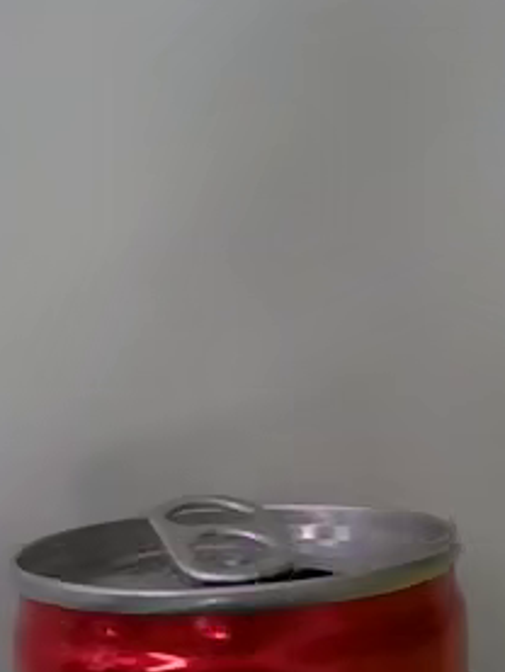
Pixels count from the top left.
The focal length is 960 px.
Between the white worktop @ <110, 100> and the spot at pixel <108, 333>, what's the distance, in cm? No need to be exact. 4 cm
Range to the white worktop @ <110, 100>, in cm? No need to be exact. 15 cm
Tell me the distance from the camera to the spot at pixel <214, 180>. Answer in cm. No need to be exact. 15 cm
